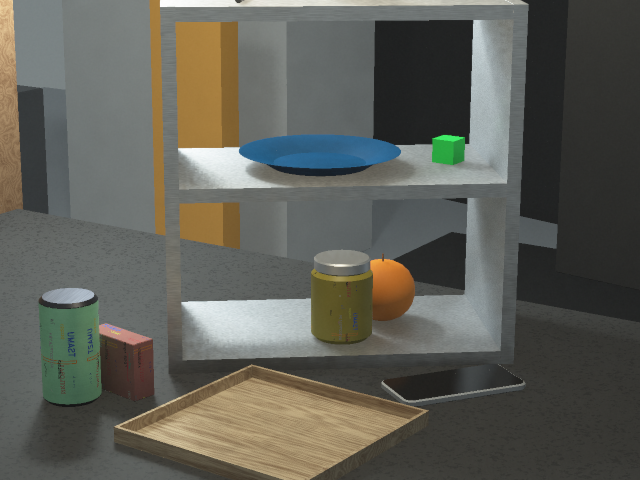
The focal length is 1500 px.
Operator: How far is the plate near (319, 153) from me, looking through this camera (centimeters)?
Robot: 190
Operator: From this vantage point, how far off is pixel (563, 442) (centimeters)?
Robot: 160
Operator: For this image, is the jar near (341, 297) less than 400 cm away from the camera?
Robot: Yep.
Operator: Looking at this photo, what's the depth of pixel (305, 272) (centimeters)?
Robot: 220
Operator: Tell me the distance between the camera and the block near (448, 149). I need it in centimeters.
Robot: 186
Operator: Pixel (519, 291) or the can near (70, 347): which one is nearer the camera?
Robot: can near (70, 347)
